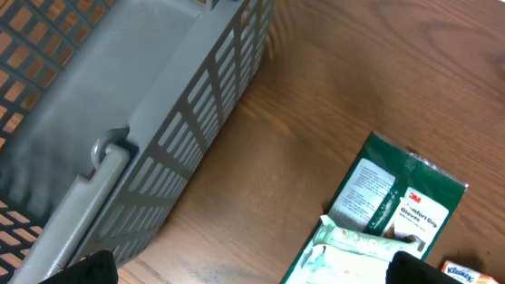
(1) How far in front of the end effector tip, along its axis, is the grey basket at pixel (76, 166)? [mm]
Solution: Approx. 277 mm.
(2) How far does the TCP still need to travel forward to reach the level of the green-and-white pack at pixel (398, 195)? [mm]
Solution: 254 mm.
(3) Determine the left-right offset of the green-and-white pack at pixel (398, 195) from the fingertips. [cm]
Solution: Estimate: 19.4 cm to the right.
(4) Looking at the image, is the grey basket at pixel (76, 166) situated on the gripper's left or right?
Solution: From what I can see, left.
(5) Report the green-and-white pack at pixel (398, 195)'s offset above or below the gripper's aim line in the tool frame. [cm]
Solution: Shift 13.3 cm down.
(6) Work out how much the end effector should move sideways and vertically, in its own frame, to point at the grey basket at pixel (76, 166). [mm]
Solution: Go 230 mm to the left and 103 mm down.
